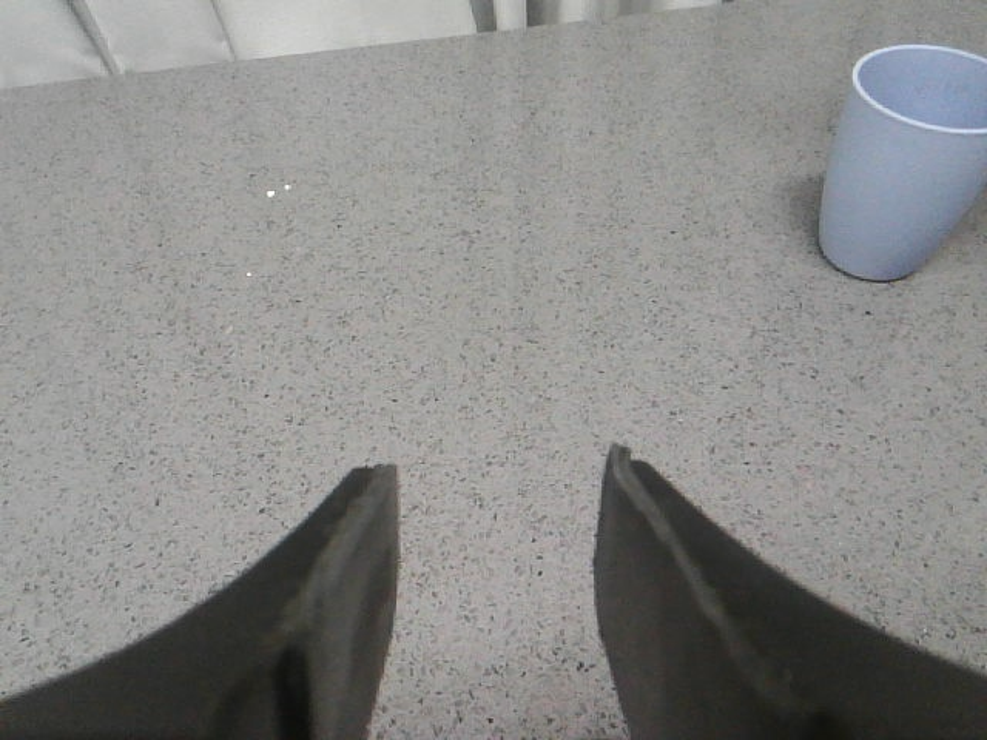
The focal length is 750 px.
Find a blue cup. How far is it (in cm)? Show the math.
Position in the image: (906, 173)
Opposite edges: (886, 279), (932, 46)
Apparent span = √((932 - 886)² + (279 - 46)²) = 237 px
True span ≈ 11.9 cm
Depth = focal length × true span / apparent span = 750 × 11.9 / 237 = 37.7 cm
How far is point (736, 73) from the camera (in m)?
0.574
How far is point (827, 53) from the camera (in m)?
0.587
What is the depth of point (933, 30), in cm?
60.5
